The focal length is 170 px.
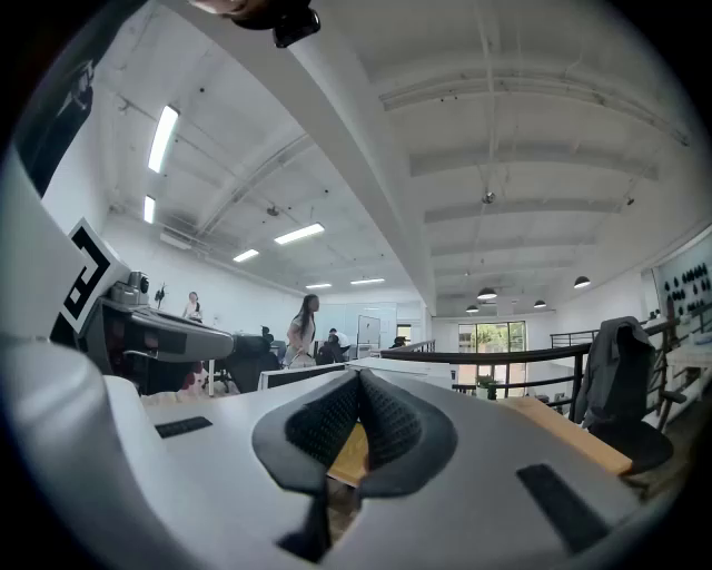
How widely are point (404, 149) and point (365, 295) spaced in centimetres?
604.9

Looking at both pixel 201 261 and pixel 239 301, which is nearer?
pixel 201 261

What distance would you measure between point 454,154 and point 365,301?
6306 mm

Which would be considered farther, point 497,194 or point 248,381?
point 497,194

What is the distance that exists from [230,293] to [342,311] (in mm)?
4762

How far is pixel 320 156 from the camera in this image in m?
2.492

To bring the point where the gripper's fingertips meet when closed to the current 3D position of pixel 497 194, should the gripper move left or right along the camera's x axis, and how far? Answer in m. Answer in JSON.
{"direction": "right", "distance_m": 3.064}

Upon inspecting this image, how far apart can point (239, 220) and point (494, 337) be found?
1044.2 centimetres

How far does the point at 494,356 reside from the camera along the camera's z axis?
107.3 centimetres

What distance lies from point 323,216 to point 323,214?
0.331 ft

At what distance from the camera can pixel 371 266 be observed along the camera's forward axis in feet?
22.676

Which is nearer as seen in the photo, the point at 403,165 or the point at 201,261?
the point at 403,165

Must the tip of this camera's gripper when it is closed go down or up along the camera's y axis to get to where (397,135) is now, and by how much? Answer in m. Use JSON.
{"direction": "up", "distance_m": 2.385}

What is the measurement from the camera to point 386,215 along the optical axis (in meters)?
1.521

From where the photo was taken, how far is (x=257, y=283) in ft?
21.413

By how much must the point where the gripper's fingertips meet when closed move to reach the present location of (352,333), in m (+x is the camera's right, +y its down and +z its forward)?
(-0.262, 2.119, 7.176)

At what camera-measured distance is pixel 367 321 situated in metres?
6.582

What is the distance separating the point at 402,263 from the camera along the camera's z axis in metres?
2.514

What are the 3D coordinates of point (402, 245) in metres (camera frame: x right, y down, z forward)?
(0.546, -0.484, 2.025)

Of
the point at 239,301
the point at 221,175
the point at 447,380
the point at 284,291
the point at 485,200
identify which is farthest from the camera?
the point at 284,291

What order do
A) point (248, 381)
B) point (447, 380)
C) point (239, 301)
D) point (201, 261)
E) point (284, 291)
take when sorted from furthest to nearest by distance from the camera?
point (284, 291), point (239, 301), point (201, 261), point (248, 381), point (447, 380)

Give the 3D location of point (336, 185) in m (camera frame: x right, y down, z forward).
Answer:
(-0.442, -2.025, 3.136)

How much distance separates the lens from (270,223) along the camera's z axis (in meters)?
4.405

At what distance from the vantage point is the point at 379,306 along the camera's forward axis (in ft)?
24.081

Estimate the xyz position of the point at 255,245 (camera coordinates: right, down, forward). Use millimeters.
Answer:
(-3835, -1455, 5632)

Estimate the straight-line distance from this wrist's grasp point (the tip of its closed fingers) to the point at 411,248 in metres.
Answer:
2.263

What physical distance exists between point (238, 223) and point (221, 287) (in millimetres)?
2660
